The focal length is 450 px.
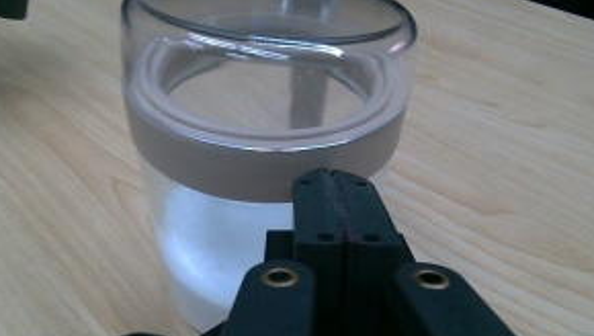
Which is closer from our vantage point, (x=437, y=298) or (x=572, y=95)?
(x=437, y=298)

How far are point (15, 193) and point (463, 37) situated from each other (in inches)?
13.84

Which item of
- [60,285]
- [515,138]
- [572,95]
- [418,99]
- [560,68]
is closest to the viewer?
[60,285]

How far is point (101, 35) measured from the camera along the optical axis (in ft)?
1.13

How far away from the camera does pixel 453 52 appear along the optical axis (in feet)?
1.20

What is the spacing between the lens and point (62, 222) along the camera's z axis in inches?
7.72

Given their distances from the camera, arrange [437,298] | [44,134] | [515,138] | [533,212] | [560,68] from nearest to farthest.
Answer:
[437,298] < [533,212] < [44,134] < [515,138] < [560,68]

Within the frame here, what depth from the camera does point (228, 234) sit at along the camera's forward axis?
0.454 ft

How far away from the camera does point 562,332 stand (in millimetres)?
171

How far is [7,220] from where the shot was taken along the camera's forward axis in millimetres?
195

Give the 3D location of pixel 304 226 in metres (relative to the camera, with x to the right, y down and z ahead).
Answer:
(0.001, 0.011, 0.084)

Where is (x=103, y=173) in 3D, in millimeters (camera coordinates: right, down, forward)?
(-98, 3, 224)

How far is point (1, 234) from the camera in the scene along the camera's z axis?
188 mm

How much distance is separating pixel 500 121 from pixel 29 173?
27.4cm

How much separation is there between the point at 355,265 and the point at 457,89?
270 millimetres

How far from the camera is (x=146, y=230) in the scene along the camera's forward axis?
19.6 centimetres

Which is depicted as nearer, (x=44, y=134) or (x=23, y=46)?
(x=44, y=134)

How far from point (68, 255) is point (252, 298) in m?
0.15

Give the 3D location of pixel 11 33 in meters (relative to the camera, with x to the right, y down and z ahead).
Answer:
(-0.216, -0.101, 0.337)

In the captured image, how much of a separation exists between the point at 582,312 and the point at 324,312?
0.15m

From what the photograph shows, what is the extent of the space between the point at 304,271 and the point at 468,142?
0.22 metres

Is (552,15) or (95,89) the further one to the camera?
(552,15)

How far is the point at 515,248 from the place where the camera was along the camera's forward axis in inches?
8.00
